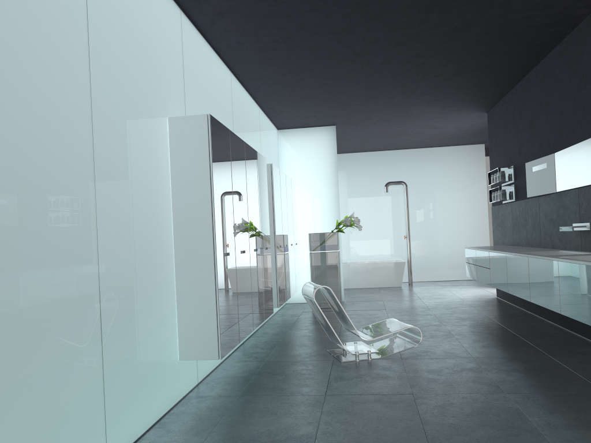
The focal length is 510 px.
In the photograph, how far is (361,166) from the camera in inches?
577

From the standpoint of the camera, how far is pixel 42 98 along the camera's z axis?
110 inches

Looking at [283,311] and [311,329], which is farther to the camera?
[283,311]

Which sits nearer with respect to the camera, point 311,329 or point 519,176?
point 311,329

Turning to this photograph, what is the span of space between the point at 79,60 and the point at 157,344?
7.34 feet

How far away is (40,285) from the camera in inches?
107

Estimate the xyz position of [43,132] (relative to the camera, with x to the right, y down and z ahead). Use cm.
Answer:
(-138, -55, 280)

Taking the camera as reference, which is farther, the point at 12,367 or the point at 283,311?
the point at 283,311

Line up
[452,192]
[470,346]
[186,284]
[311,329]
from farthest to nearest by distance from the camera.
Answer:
[452,192] > [311,329] > [470,346] > [186,284]

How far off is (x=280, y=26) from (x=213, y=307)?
323 centimetres

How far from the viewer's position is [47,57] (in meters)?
2.87

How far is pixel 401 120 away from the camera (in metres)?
10.8

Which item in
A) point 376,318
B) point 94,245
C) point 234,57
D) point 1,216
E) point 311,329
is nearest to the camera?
point 1,216

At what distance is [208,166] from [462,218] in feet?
36.5

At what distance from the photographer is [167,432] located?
386 centimetres

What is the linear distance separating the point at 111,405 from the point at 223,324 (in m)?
1.45

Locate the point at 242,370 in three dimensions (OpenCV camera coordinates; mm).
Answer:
(-582, 1504, 5576)

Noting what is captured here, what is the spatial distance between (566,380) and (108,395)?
155 inches

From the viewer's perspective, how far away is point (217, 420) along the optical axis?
4.05 metres

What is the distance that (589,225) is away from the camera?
600cm

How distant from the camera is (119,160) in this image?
145 inches

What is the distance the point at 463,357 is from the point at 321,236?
4851 millimetres

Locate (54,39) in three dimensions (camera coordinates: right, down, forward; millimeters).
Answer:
(-1388, -1113, 2948)
